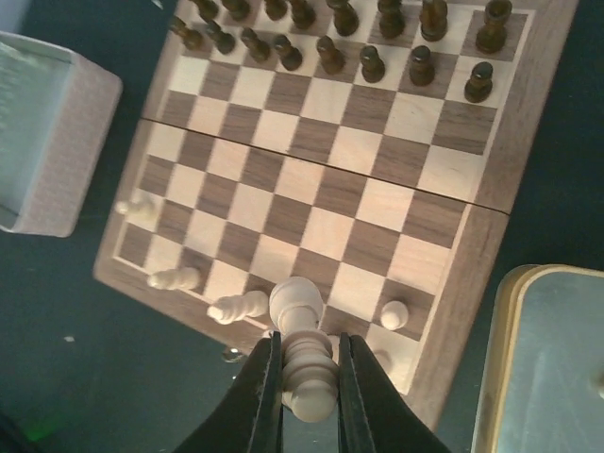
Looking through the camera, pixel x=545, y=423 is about 8 inches away.
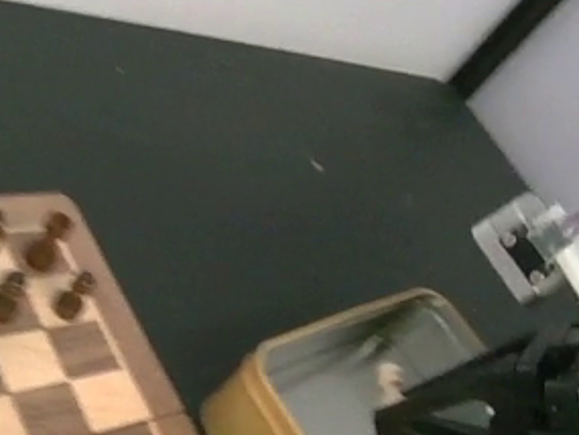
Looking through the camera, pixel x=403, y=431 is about 15 inches away.
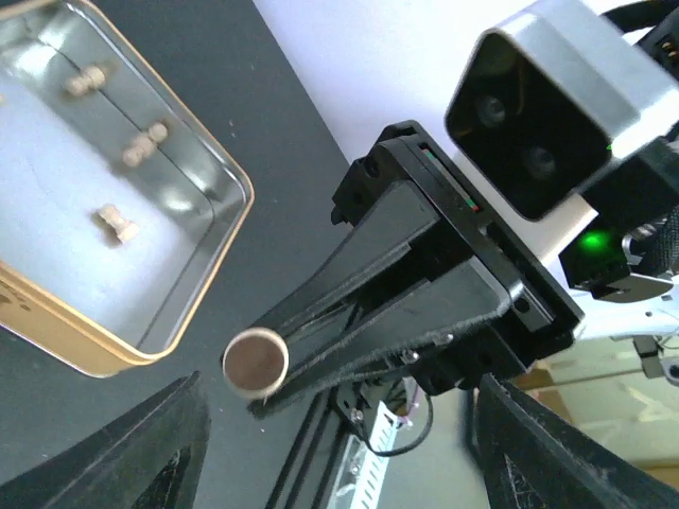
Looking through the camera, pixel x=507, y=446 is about 3 inches away.
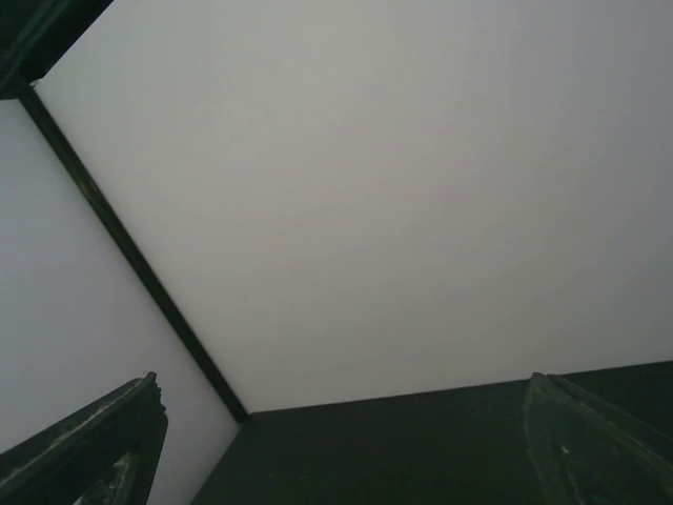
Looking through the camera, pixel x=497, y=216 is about 26 inches away.
